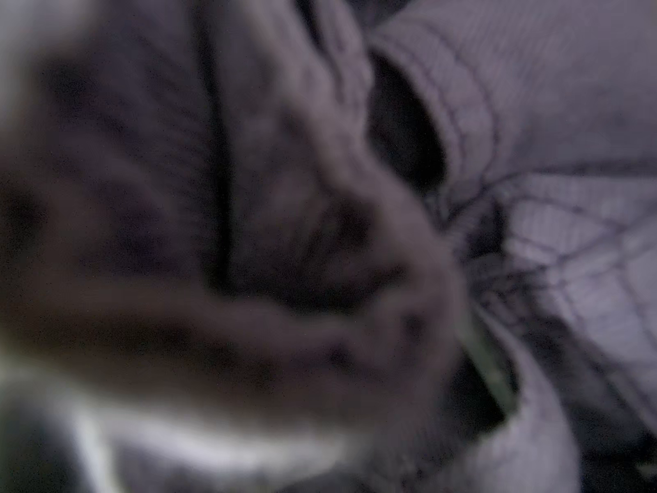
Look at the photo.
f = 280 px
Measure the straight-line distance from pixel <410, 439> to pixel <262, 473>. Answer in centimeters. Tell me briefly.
The actual distance between pixel <410, 439> and pixel <262, 473> is close to 3.6 centimeters.
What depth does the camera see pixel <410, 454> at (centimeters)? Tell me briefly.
The camera is separated from pixel <410, 454> by 6.7 centimeters.
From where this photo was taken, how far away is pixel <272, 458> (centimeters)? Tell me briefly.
In this image, the depth of pixel <272, 458> is roughly 5.7 centimeters.
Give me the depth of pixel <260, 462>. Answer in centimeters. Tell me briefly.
The estimated depth of pixel <260, 462> from the camera is 5.7 centimeters.
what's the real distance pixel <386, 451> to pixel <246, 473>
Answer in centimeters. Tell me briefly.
A string stretched from pixel <386, 451> to pixel <246, 473> would measure 3.3 centimeters.
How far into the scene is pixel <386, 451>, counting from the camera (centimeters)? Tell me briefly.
Measured from the camera, pixel <386, 451> is 6.6 centimeters away.
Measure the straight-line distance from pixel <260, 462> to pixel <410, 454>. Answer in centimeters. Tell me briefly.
As the crow flies, pixel <260, 462> to pixel <410, 454> is 3.6 centimeters.
